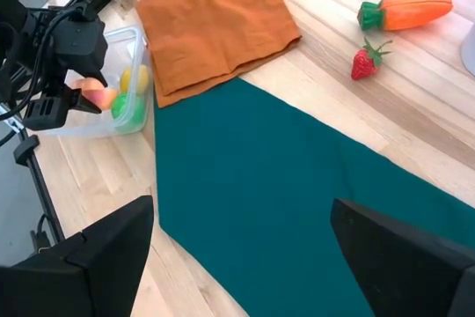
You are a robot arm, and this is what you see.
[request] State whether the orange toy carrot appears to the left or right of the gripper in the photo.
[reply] right
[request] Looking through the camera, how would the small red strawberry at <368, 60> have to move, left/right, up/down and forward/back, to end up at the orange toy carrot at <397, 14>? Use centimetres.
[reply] right 3.6cm; up 5.4cm; forward 0.3cm
